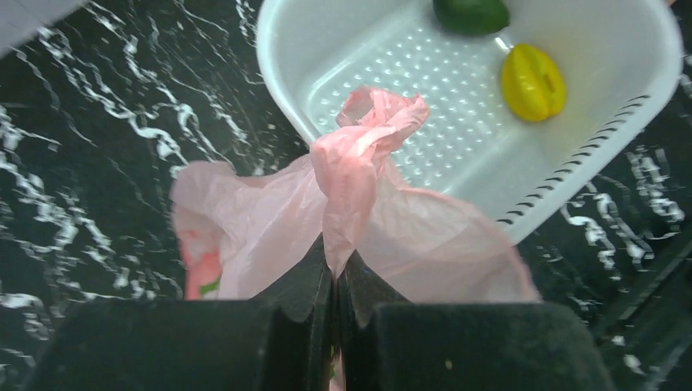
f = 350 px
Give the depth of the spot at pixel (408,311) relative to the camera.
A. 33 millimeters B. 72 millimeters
A
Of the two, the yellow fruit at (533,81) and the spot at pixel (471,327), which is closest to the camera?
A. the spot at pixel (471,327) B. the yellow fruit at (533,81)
A
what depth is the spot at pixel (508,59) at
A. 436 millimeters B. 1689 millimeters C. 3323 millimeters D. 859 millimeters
A
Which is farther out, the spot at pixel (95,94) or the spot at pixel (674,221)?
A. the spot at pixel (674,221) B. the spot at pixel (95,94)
A
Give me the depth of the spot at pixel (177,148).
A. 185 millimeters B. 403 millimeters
B
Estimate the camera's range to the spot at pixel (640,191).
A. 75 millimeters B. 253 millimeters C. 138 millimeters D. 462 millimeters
D
